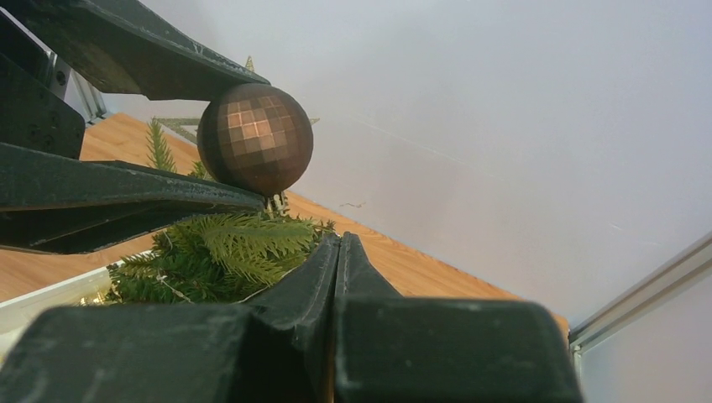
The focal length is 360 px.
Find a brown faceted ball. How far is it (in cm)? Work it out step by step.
Position in the image: (255, 136)
Endpoints: (201, 120), (312, 154)
Size in pixels = √((312 − 201)² + (154 − 120)²) = 116 px
Actual size ≈ 4.5 cm
Depth = focal length × actual size ÷ size in pixels = 360 × 4.5 ÷ 116 = 14.0 cm
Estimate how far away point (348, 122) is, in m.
0.623
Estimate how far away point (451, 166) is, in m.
0.592
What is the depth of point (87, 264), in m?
0.598
